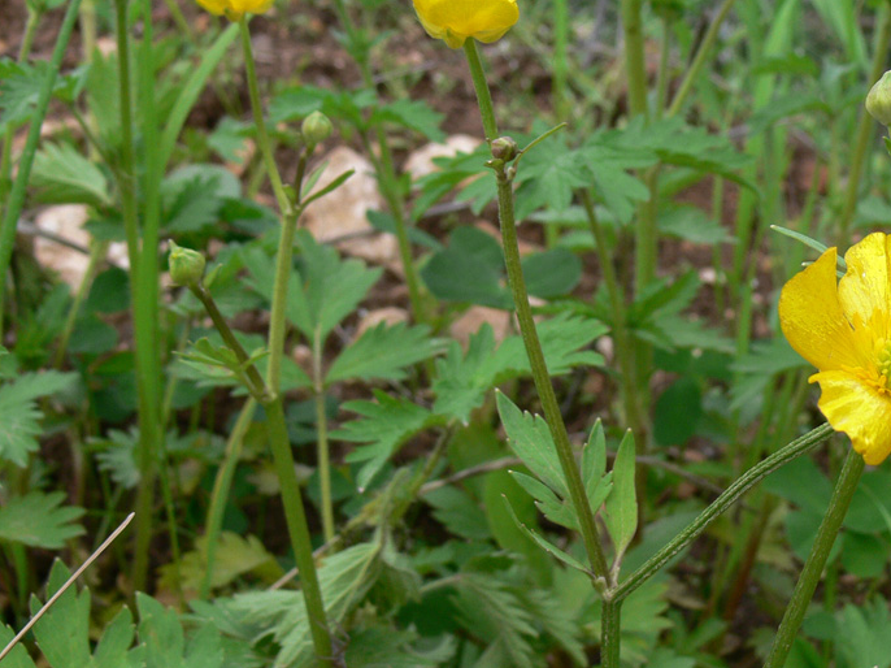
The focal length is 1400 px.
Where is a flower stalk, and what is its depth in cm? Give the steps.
Position in the image: (527, 317)
Edge pixels: (468, 38), (592, 575)
Apparent size = √((592 - 468)² + (575 - 38)²) = 551 px
Physical size ≈ 7.4 cm
Depth = focal length · physical size / apparent size = 1400 · 7.4 / 551 = 18.8 cm
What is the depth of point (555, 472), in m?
0.194
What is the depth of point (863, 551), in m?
0.303
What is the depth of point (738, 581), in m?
0.311
